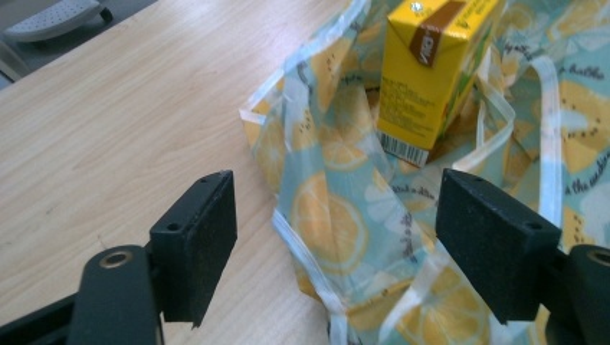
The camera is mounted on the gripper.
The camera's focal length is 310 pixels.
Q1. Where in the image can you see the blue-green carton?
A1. I can't spot any blue-green carton.

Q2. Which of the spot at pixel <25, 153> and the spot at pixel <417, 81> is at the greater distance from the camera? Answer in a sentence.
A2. The spot at pixel <25, 153>, it's more distant.

